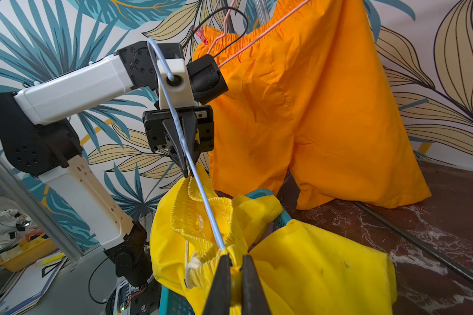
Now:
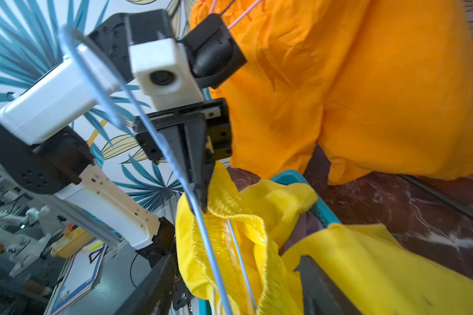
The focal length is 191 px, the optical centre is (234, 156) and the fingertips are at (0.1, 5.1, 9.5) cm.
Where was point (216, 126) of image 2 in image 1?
[203, 124]
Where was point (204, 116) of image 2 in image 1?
[195, 115]
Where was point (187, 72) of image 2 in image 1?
[188, 82]
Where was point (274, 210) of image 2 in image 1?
[244, 217]
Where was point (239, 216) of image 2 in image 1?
[213, 199]
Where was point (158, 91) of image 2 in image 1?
[169, 89]
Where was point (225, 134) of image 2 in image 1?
[209, 131]
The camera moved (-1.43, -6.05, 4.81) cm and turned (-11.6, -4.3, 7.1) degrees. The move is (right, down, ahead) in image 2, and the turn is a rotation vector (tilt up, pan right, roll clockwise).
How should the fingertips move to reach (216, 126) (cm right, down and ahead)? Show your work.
In image 1: (203, 124)
Lens distortion: small
Without the rotation = (203, 124) rotated by (11.6, 4.3, -7.1) degrees = (210, 86)
Disparity in y = 86 − 126 = -40 px
Pixels from centre = 86 − 156 = -70 px
Depth = (focal length × move down − pixels from centre × move ahead) / disparity = (191 × (-6.05) − (-70) × 4.81) / (-40) = (-1155.55 − (-336.7)) / (-40) = -818.85 / (-40) = 20.5 cm
Right of the camera ≈ -2.0 cm
Down from the camera ≈ -3.0 cm
Offset = (right, down, depth) − fingertips = (-2.0, -3.0, 20.5) − (0.1, 5.1, 9.5) = (-2.1, -8.1, 11.0) cm
Between the fingers? no
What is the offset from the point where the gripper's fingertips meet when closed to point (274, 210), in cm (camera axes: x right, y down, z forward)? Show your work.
In image 1: (244, 217)
Lens distortion: small
Without the rotation = (244, 217) rotated by (11.6, 4.3, -7.1) degrees = (263, 174)
Disparity in y = 174 − 210 = -36 px
Pixels from centre = 174 − 156 = 18 px
Depth = (focal length × move down − pixels from centre × move ahead) / disparity = (191 × (-6.05) − 18 × 4.81) / (-36) = (-1155.55 − 86.58) / (-36) = -1242.13 / (-36) = 34.5 cm
Right of the camera ≈ 7.3 cm
Down from the camera ≈ 9.1 cm
Offset = (right, down, depth) − fingertips = (7.3, 9.1, 34.5) − (0.1, 5.1, 9.5) = (7.2, 4.0, 25.0) cm
Between the fingers? no
